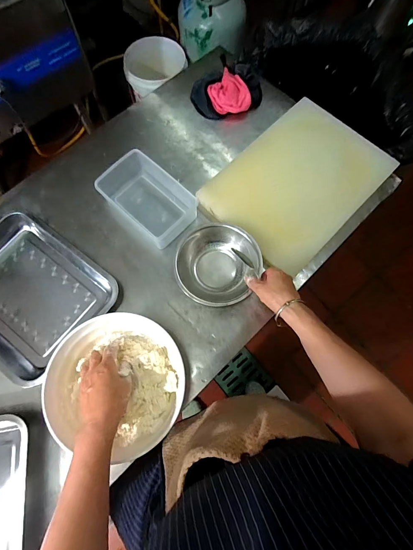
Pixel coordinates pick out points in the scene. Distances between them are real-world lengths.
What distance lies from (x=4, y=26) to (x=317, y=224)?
3.915ft

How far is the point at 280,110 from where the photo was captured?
0.709 metres

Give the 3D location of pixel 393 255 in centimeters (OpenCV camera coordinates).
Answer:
(97.5, -10.0, 147.4)

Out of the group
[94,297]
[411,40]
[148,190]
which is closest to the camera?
[94,297]

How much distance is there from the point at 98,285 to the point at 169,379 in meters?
0.244

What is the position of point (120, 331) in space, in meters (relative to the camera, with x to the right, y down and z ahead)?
(-0.152, 0.100, 0.502)

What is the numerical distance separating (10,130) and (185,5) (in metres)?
0.948

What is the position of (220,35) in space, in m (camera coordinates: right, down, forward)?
(0.062, -1.089, 1.288)

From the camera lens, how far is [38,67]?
3.428 ft

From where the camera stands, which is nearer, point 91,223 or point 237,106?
point 91,223

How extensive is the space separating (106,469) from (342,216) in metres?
0.605

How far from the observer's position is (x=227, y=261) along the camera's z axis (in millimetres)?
608

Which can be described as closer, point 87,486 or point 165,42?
point 87,486

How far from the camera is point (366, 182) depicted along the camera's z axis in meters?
0.609

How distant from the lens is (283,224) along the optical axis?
1.968 ft

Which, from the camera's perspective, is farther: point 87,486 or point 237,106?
point 237,106

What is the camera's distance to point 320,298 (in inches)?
54.23

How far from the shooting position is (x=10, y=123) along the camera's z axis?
3.567 feet

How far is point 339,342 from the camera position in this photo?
407mm

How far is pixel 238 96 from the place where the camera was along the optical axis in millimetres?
669

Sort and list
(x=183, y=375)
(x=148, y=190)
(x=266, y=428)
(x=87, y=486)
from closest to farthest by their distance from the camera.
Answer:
(x=87, y=486) → (x=266, y=428) → (x=183, y=375) → (x=148, y=190)

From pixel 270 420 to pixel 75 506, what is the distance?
256 mm

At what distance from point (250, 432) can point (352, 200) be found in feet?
1.634
